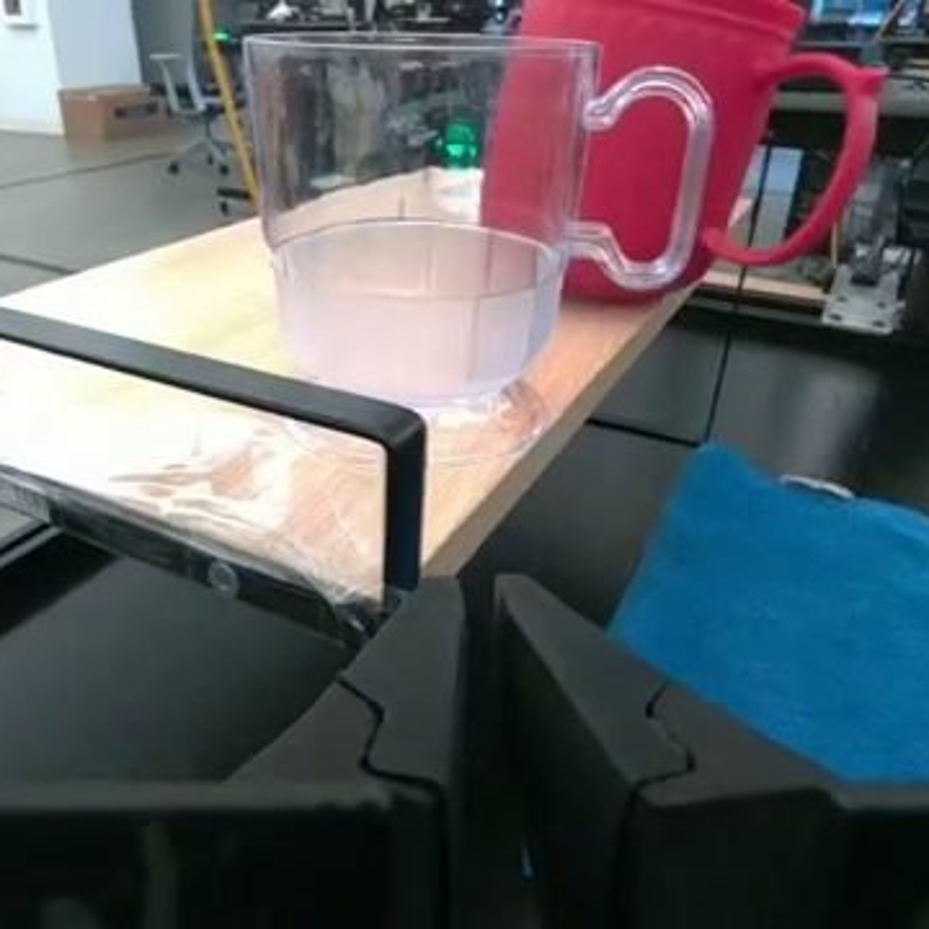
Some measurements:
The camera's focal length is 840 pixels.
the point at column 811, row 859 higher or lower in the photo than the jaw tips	lower
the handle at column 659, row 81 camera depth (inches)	7
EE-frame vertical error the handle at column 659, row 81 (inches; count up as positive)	+3
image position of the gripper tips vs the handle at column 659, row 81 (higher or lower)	lower
